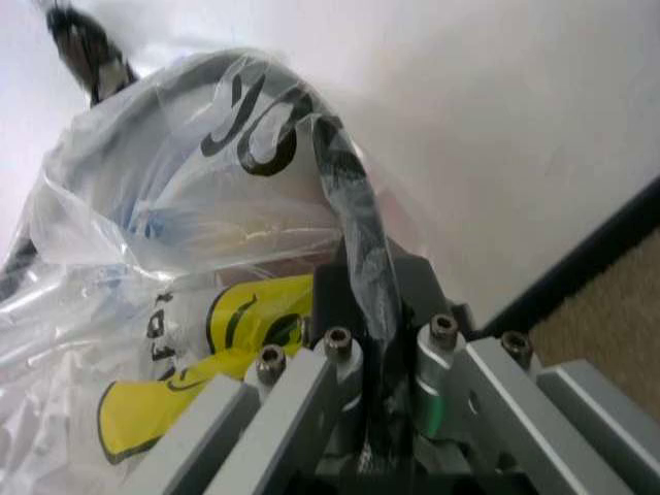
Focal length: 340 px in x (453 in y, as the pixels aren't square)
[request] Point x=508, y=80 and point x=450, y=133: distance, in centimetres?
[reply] Roughly 7.5 cm.
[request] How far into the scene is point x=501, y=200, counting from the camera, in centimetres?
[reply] It's 42.8 cm away.
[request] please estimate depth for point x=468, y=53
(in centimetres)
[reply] Somewhere near 36.7 cm.
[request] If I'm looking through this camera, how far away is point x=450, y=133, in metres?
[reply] Approximately 0.396 m.
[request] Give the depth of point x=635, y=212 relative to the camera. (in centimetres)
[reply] Maybe 43.3 cm.
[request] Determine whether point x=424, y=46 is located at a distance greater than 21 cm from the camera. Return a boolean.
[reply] true
